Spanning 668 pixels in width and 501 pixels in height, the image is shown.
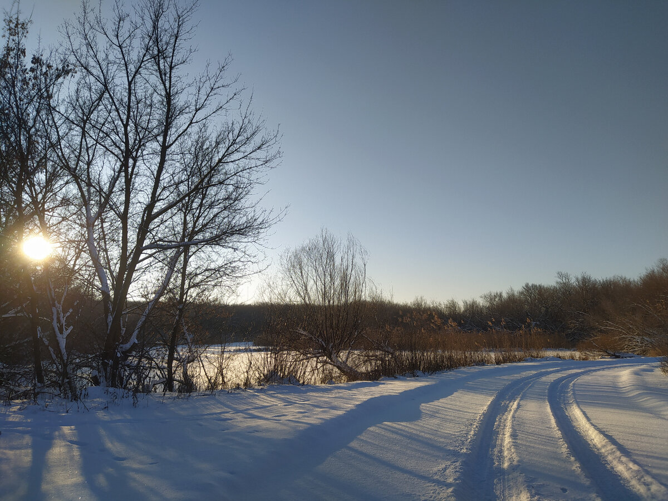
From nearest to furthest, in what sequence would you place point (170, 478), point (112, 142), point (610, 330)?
point (170, 478), point (112, 142), point (610, 330)

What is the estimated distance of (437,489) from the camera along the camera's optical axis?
9.78ft

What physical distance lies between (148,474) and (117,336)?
6.11 metres

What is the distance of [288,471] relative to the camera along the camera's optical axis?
323cm

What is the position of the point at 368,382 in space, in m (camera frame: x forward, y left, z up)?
(9.71, -0.93, -3.58)

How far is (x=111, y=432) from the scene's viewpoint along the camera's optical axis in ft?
13.0

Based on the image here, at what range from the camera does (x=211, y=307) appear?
10578 millimetres

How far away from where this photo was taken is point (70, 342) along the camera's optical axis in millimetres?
9391

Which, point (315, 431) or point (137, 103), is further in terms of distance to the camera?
point (137, 103)

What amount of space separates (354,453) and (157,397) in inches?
176

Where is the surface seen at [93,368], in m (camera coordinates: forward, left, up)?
(7.73, 5.20, -2.56)

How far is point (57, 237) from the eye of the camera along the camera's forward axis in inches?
333

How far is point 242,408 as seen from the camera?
555 centimetres

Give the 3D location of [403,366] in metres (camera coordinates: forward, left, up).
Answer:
(12.69, -2.46, -4.12)

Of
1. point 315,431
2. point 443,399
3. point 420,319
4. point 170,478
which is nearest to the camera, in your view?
point 170,478

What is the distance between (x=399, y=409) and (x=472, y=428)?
4.30ft

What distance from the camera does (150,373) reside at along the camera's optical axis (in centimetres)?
903

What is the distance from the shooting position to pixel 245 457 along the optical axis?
3359 mm

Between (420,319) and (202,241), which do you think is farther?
(420,319)

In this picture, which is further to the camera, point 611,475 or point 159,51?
point 159,51

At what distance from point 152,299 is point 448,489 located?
8515 mm

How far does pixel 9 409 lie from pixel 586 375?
47.9 ft

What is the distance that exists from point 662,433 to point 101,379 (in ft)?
32.0
